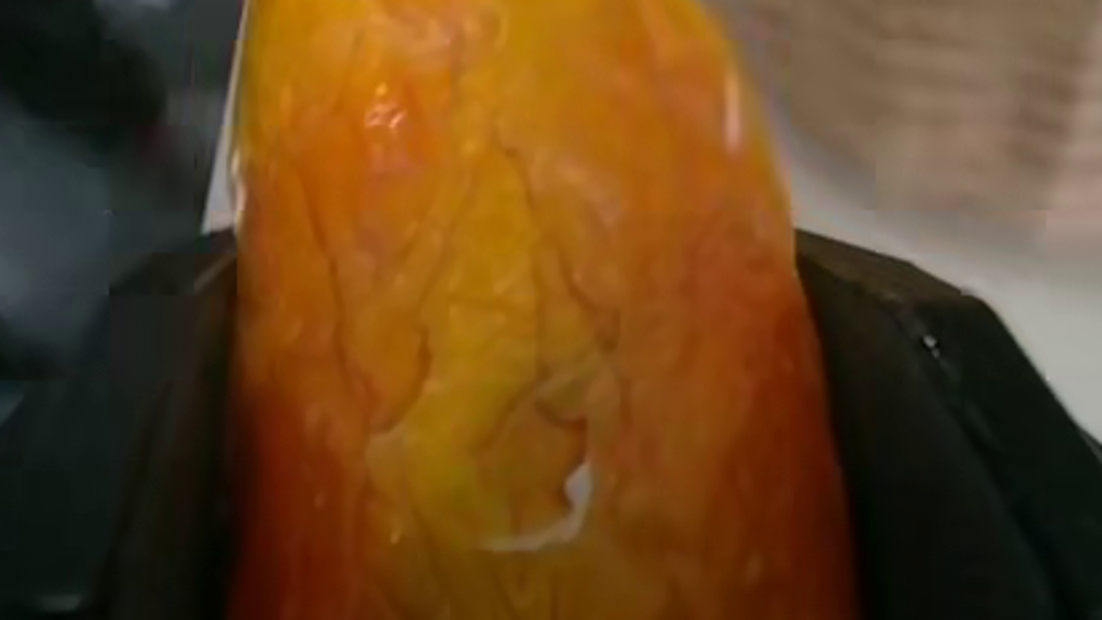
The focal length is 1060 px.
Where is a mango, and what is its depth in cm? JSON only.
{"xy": [520, 384], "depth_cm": 6.7}
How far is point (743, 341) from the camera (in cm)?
7.3
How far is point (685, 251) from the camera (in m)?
0.073
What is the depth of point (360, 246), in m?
0.072
